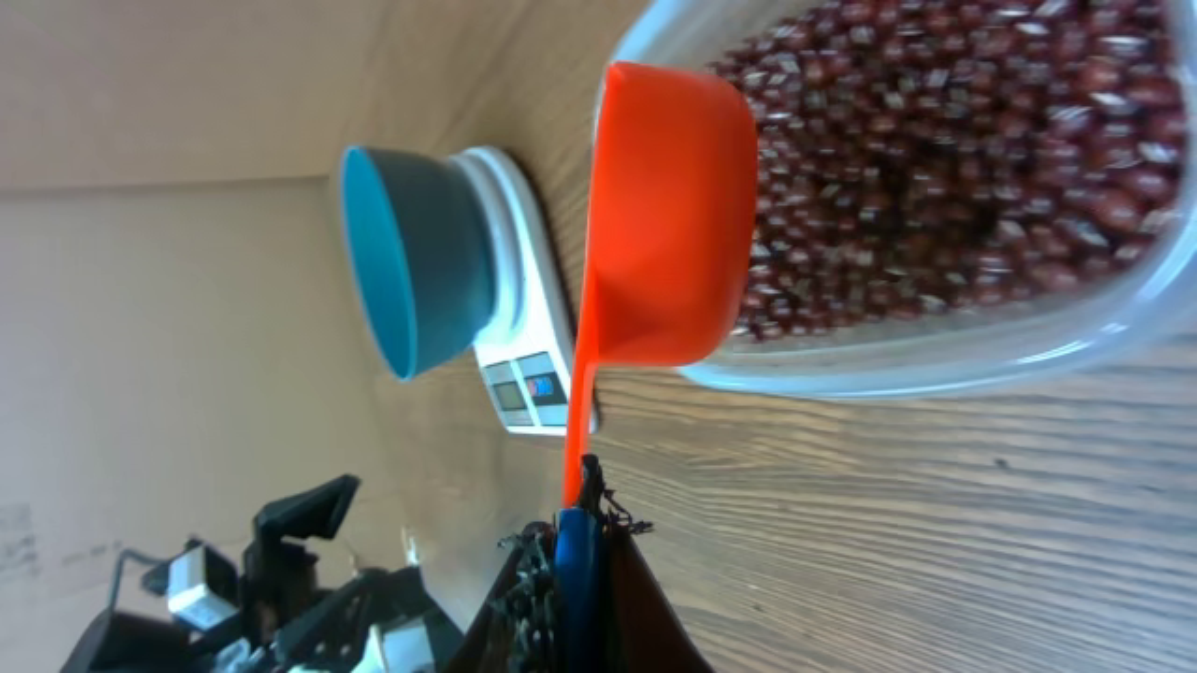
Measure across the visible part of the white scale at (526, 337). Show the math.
Real size: about 21.2 cm
Edge pixels: (498, 149), (535, 433)
Apparent size = sqrt((535 - 498)^2 + (433 - 149)^2) = 286 px
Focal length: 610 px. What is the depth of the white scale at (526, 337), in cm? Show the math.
Distance = focal length * real size / apparent size = 610 * 21.2 / 286 = 45.2 cm
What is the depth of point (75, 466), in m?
0.93
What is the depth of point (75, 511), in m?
0.93
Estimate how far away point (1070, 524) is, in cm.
17.7
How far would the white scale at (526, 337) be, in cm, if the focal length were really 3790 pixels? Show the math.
Distance = focal length * real size / apparent size = 3790 * 21.2 / 286 = 280.9 cm
